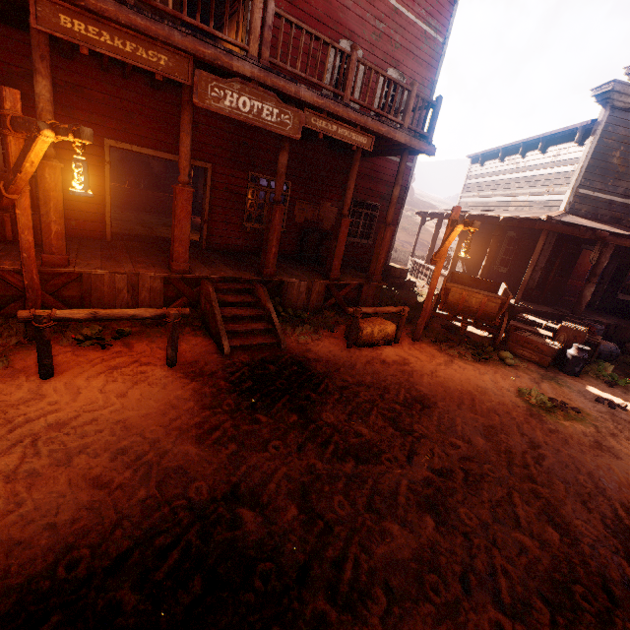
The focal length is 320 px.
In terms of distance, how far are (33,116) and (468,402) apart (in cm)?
1028

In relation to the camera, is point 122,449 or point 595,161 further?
point 595,161

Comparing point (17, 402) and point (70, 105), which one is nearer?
point (17, 402)

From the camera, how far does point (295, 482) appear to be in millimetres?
3338

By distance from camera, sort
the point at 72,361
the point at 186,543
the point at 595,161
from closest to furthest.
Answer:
the point at 186,543 < the point at 72,361 < the point at 595,161

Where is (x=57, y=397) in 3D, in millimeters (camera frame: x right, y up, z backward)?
(-3128, -999, -3828)

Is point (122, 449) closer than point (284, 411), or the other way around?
point (122, 449)

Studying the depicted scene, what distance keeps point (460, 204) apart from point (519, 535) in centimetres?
1863

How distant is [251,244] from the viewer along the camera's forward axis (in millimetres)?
10008

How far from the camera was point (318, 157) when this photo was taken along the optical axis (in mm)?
10156

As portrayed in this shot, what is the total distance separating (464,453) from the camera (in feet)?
14.2

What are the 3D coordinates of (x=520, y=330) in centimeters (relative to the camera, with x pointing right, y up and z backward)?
(589, -44, -904)

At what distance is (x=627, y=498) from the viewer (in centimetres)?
409

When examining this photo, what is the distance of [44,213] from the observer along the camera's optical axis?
5027 millimetres

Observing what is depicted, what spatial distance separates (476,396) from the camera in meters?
5.98

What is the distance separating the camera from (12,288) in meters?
5.25

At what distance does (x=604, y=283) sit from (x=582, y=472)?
11278 millimetres

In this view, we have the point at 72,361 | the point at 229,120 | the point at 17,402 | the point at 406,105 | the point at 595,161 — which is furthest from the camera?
the point at 595,161

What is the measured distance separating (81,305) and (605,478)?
8868mm

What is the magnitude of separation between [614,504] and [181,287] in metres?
7.60

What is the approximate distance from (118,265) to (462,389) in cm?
708

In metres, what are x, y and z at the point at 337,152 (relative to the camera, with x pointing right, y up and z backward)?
(0.73, 5.40, -10.45)

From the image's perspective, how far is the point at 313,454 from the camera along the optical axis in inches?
149
